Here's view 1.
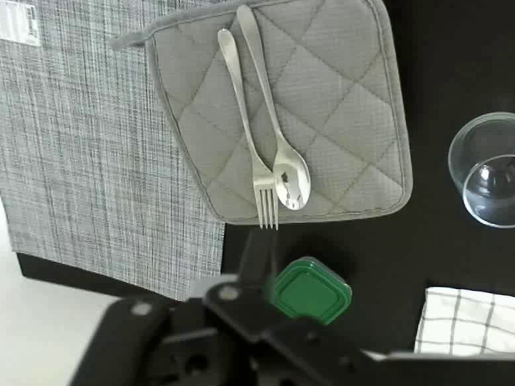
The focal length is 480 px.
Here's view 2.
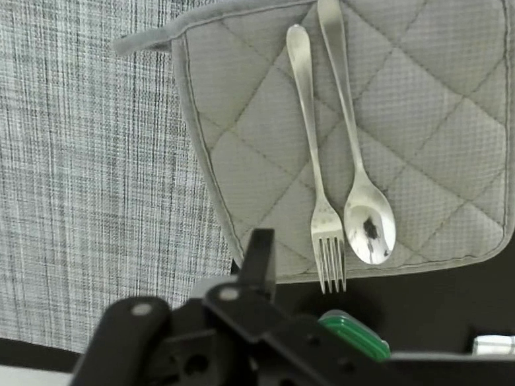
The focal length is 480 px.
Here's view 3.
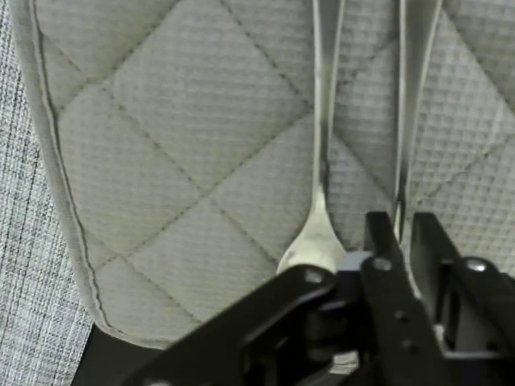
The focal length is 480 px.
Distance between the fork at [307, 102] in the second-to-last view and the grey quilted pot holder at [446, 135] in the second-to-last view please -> 89 mm
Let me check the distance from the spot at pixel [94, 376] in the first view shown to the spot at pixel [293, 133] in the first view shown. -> 337 mm
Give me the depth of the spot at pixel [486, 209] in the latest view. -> 172 mm
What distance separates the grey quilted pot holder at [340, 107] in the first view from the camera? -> 390 mm
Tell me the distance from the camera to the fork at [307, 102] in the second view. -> 296 mm
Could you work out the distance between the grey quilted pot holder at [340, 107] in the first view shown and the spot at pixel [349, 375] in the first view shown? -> 329 mm
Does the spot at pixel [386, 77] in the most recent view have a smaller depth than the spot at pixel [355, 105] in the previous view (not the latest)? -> yes
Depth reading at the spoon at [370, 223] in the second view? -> 302 mm
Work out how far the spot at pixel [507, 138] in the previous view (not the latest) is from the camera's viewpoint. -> 293 mm
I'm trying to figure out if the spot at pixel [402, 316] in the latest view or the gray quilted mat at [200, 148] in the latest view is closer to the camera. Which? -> the spot at pixel [402, 316] in the latest view
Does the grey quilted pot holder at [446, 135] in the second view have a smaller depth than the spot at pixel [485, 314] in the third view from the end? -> yes
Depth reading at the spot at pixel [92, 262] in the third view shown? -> 214 mm
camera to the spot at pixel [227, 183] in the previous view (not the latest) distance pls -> 332 mm
